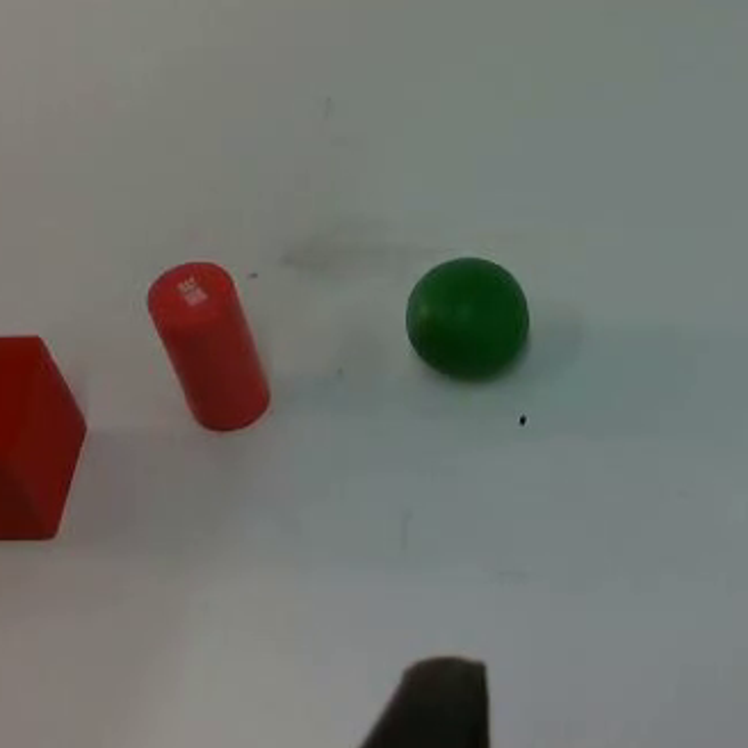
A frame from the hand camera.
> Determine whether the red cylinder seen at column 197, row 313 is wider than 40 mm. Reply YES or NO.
NO.
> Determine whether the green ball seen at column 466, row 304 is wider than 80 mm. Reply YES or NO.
NO.
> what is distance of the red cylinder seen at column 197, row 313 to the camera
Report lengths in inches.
18.1 in.
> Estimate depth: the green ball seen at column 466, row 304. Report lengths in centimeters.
About 49.1 cm.
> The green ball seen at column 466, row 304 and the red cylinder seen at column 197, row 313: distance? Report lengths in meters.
About 0.092 m, straight-line.
